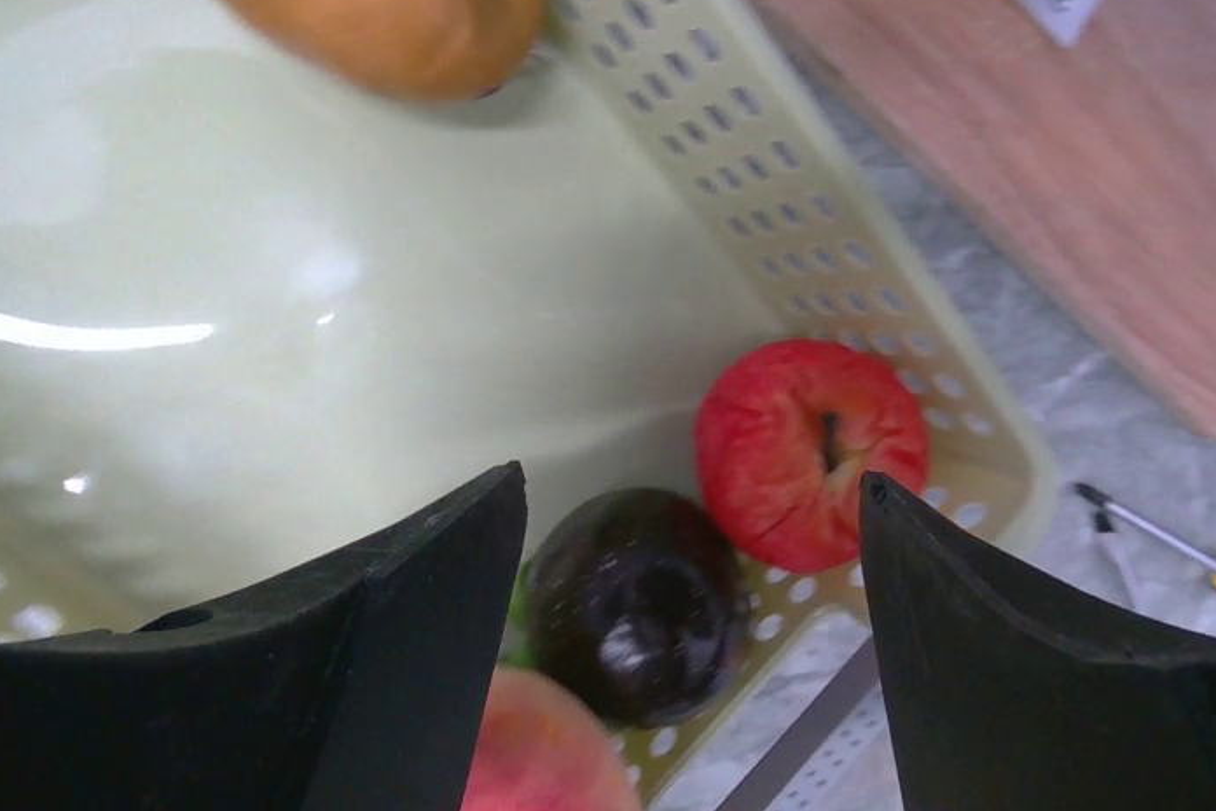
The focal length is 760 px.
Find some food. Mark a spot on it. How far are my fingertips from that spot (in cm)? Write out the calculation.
Where the fingertips would meet: pixel (686, 485), depth ≈ 14.9 cm
Food: pixel (808, 418), depth ≈ 19.3 cm
Forward = object depth - fingertip depth = 19.3 - 14.9 = 4.4 cm
Right of the fingertips ≈ 2.9 cm
Down from the fingertips ≈ -1.1 cm
Total distance = √(forward² + right² + down²) = √(4.4² + 2.9² + (-1.1)²) = 5.4 cm
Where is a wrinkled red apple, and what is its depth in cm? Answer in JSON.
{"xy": [545, 764], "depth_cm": 15.4}
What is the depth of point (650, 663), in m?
0.186
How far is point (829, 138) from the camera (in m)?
0.165
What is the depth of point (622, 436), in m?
0.238
